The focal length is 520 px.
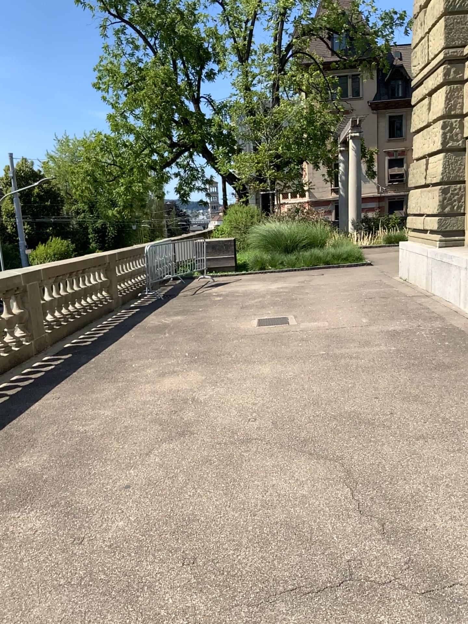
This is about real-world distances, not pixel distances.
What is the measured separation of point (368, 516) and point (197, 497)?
3.05 ft

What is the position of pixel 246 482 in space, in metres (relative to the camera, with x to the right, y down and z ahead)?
(0.08, 1.03, 3.02)

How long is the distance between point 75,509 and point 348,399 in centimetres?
220

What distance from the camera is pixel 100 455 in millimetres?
3537

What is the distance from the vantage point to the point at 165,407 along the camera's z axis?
14.2 ft

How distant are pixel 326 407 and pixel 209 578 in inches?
78.7

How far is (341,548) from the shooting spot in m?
2.36

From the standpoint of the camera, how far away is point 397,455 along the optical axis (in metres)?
3.14

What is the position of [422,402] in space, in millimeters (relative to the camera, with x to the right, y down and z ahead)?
(1417, 729, 3908)

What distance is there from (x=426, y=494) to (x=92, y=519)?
5.82ft

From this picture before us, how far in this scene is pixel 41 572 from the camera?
238cm

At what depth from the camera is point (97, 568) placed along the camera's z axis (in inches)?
94.3

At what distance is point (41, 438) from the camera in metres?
3.92

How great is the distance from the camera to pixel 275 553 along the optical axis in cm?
237

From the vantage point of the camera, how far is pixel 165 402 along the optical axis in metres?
4.45

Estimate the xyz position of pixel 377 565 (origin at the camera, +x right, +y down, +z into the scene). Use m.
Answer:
(0.62, 1.12, 2.23)
